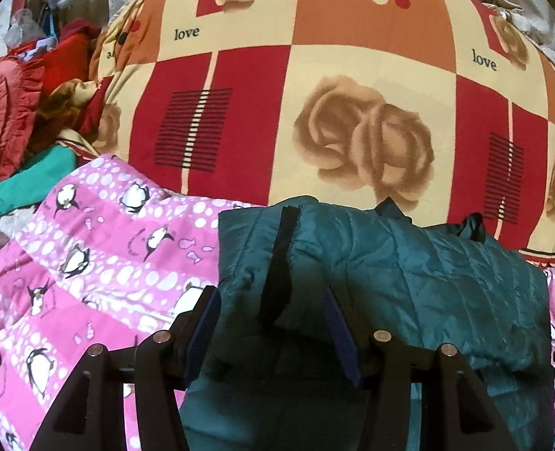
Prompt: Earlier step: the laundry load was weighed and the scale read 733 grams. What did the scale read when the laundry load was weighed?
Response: 733 grams

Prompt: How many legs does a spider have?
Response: Eight

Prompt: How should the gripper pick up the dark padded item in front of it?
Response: Pinch a fold of fabric and lift slowly

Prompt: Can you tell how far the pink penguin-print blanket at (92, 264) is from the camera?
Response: 21.3 cm

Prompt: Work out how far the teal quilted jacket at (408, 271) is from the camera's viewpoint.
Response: 16.6 cm

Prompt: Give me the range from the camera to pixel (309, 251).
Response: 16.1 cm

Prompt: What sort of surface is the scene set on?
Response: A soft surface covered with patterned fabric

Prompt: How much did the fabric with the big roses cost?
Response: Can't tell from the photo

